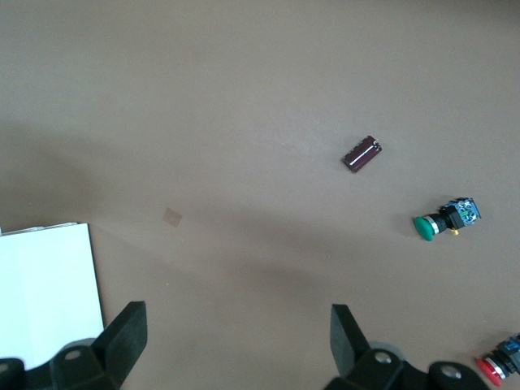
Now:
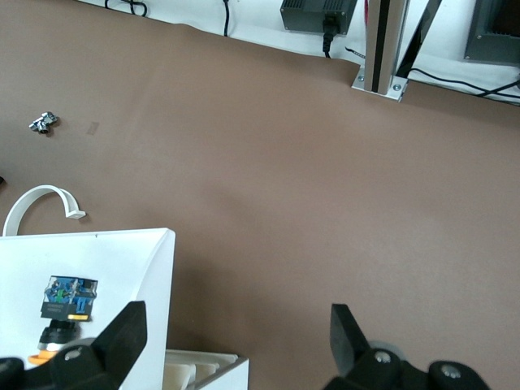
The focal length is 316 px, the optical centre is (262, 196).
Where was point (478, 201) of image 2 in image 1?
[235, 42]
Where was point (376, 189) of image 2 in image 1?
[153, 50]
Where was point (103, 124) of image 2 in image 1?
out of view
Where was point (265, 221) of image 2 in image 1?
[67, 102]
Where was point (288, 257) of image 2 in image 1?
[93, 129]
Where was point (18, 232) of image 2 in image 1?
out of view
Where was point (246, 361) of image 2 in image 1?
[77, 222]
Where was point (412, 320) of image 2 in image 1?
[195, 157]
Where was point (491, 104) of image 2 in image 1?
out of view
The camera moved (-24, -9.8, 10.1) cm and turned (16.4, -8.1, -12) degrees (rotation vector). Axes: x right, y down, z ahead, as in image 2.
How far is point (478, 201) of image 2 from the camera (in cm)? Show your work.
In image 1: (235, 42)
Lens distortion: small
Corrected for the turn = (235, 42) rotated by (-16.4, 8.1, 12) degrees = (301, 144)
Shift in x = 301 − 478 = -177 px
Pixels from centre = 301 − 262 = 39 px
Depth = (focal length × move right − pixels from centre × move ahead) ÷ shift = (316 × (-24) − 39 × 10.1) ÷ (-177) = (-7584 − 393.9) ÷ (-177) = -7977.9 ÷ (-177) = 45.1 cm
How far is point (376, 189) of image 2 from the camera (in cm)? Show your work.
In image 1: (153, 50)
Lens distortion: small
Corrected for the turn = (153, 50) rotated by (-16.4, 8.1, 12) degrees = (228, 139)
Shift in x = 228 − 376 = -148 px
Pixels from centre = 228 − 262 = -34 px
Depth = (focal length × move right − pixels from centre × move ahead) ÷ shift = (316 × (-24) − (-34) × 10.1) ÷ (-148) = (-7584 − (-343.4)) ÷ (-148) = -7240.6 ÷ (-148) = 48.9 cm
